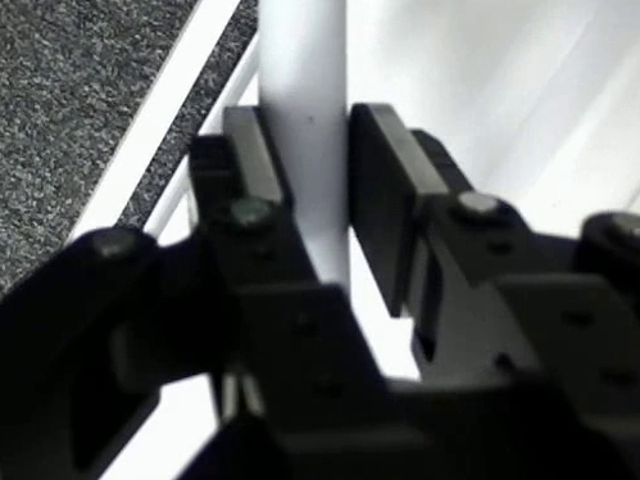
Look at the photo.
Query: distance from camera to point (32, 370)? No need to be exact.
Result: It's roughly 4 inches from the lens.
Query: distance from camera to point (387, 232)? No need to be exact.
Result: It's roughly 6 inches from the lens.
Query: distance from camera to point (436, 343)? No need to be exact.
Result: It's roughly 5 inches from the lens.
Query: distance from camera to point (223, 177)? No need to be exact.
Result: It's roughly 6 inches from the lens.
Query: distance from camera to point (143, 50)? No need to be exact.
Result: It's roughly 34 inches from the lens.
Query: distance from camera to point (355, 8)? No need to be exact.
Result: It's roughly 8 inches from the lens.
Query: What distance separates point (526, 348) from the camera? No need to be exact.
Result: 4 inches.
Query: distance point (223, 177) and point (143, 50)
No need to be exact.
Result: Best guess: 29 inches.
